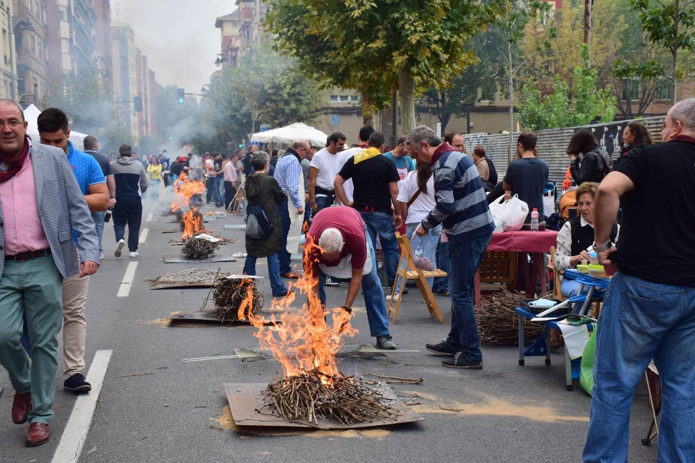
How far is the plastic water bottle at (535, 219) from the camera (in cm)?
904.7
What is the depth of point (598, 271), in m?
6.078
